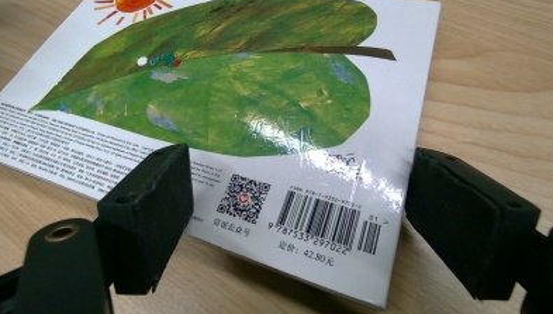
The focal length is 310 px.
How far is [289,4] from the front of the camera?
0.145 m

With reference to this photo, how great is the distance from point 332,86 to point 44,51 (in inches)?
5.89

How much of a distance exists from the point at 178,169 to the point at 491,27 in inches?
6.23

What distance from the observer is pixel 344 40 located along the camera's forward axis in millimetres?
125

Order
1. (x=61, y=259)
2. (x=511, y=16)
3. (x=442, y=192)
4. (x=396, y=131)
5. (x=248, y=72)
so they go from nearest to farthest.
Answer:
(x=61, y=259)
(x=442, y=192)
(x=396, y=131)
(x=248, y=72)
(x=511, y=16)

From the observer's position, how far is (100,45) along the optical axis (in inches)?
5.87

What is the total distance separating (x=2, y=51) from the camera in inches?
6.79

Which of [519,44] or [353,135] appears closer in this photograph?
[353,135]

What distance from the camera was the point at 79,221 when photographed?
0.202ft

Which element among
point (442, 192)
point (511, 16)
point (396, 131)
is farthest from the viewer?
point (511, 16)

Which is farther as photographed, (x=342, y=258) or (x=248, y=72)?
(x=248, y=72)

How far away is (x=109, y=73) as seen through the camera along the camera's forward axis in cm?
13.4

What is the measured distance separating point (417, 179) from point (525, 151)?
6.3 cm

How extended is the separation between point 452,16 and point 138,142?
157mm

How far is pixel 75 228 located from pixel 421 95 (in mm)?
106

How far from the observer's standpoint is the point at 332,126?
102 mm

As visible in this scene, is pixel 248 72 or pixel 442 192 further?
pixel 248 72

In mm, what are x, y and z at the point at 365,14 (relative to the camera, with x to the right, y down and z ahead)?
(39, -62, 134)

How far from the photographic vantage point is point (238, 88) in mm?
117

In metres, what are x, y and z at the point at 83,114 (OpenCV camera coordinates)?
(-0.077, -0.017, 0.121)

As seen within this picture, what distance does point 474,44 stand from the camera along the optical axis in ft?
0.465

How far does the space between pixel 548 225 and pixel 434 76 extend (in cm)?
7.0

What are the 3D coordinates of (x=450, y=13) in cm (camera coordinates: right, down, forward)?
(8.7, -7.2, 15.2)
